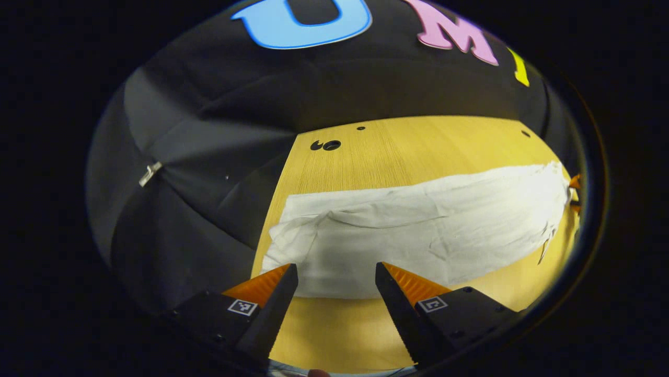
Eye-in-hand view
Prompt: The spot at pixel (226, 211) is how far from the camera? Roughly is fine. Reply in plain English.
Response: 21 inches or so.

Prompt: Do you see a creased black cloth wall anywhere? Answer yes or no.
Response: Yes

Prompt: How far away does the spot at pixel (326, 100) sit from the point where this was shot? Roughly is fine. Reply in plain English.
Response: Approximately 18 inches.

